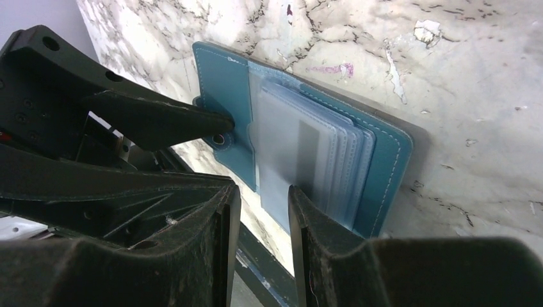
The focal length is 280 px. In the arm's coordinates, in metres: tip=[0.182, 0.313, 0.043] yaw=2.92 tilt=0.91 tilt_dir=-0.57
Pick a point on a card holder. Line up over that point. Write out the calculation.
Card holder: pixel (232, 75)
Going straight down, the gripper lands at: (285, 178)
Offset right in the picture ~ -0.055 m
Offset up in the picture ~ 0.044 m
Picture right, in the arm's axes = (cos(yaw), sin(yaw)) = (cos(2.92), sin(2.92)) = (-0.976, 0.220)
Picture up, in the arm's axes = (-sin(yaw), cos(yaw)) = (-0.220, -0.976)
Move = offset right * picture right + offset up * picture up = -0.055 * (-0.976, 0.220) + 0.044 * (-0.220, -0.976) = (0.044, -0.055) m
Goal = tip + move = (0.182, 0.313) + (0.044, -0.055) = (0.226, 0.258) m
Distance to move = sqrt(0.044**2 + (-0.055)**2) = 0.070 m
Already lined up (within 0.02 m)? 0.070 >= 0.02, so no
